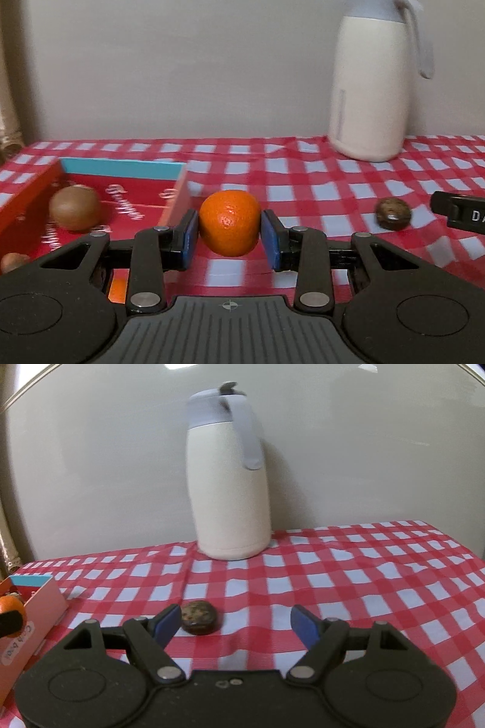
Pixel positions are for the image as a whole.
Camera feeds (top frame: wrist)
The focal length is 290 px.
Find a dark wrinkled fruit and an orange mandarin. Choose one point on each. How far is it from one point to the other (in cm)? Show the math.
Dark wrinkled fruit: pixel (393, 214), depth ~ 25.8 cm
Orange mandarin: pixel (229, 221), depth ~ 14.0 cm
Offset across the image ~ 17.1 cm
Depth offset = 25.8 - 14.0 = 11.8 cm
Distance = sqrt(offset across the image**2 + depth offset**2) = sqrt(17.1**2 + 11.8**2) = 20.8 cm
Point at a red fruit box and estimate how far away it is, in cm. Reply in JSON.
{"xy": [34, 200], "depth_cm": 25.6}
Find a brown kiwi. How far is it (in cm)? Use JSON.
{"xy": [74, 207], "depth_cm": 25.8}
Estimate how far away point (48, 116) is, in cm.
55.2
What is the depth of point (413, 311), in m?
0.05
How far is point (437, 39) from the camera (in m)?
0.43
